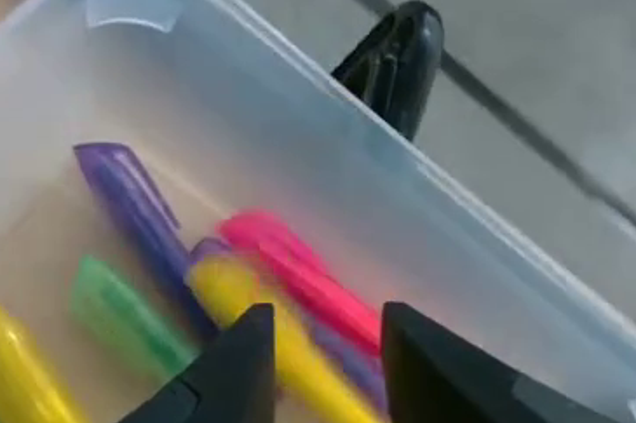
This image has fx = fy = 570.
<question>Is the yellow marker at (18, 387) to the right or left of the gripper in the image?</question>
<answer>Left</answer>
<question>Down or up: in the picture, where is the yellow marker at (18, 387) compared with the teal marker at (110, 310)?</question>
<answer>Down</answer>
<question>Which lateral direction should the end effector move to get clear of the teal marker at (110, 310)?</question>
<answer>Right</answer>
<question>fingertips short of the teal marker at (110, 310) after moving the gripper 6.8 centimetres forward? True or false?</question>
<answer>False</answer>
